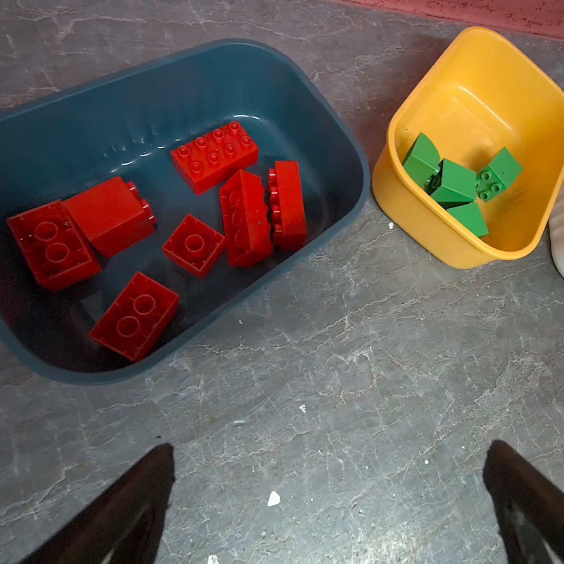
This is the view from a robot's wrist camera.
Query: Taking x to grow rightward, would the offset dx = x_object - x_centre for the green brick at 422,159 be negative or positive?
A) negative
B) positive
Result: B
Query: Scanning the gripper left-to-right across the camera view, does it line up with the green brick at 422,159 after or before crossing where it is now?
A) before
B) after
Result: B
